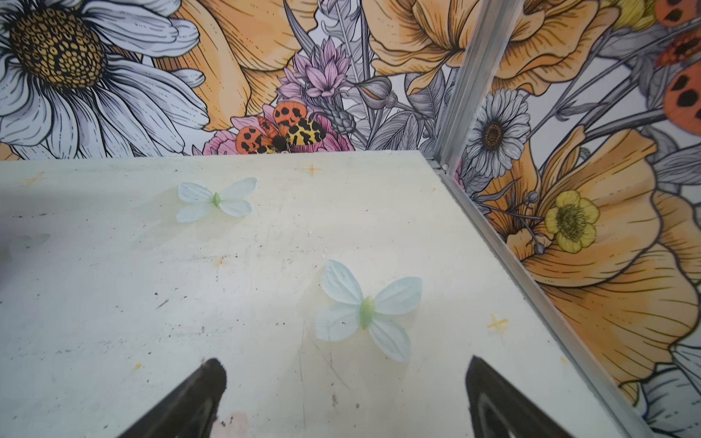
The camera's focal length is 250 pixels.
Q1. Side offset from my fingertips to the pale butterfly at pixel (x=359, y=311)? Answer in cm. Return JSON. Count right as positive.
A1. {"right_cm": 1.6}

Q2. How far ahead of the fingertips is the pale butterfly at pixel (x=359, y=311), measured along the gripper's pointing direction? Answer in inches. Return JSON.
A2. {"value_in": 4.4}

